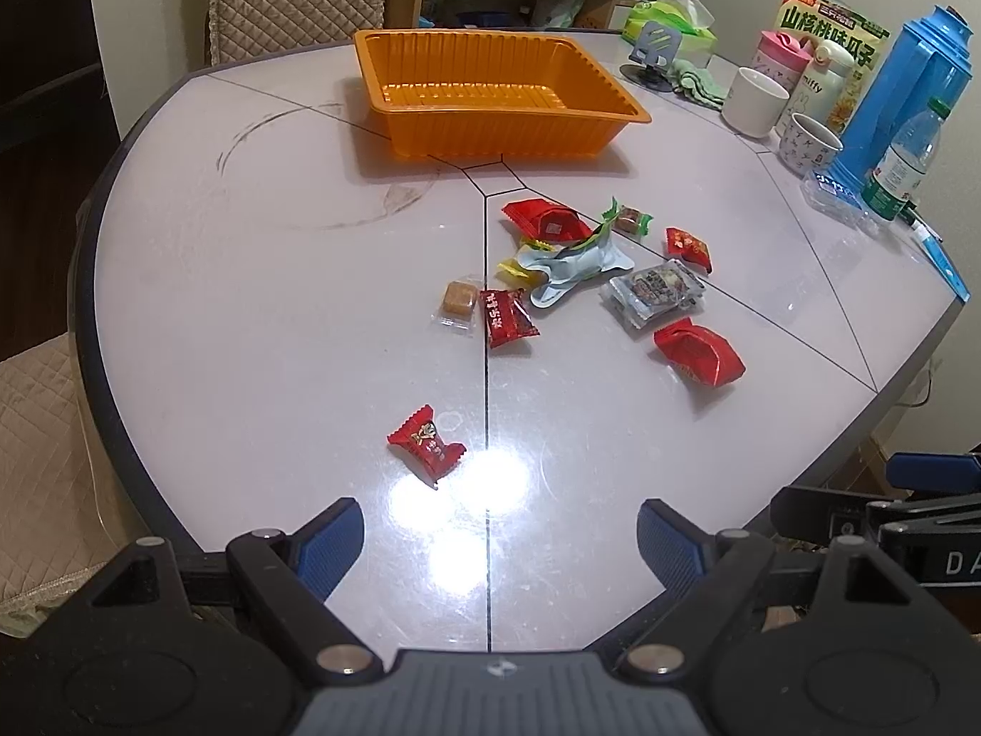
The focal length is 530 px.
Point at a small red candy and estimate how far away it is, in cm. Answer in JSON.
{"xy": [426, 444], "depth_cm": 29.6}
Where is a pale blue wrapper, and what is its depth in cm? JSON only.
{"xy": [572, 267], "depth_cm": 39.3}
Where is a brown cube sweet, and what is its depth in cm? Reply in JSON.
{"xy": [459, 301], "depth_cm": 36.3}
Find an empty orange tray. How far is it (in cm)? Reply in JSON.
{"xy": [401, 116], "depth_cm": 41.4}
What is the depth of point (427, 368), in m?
0.347
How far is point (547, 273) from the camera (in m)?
0.376
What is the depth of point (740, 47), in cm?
123.7
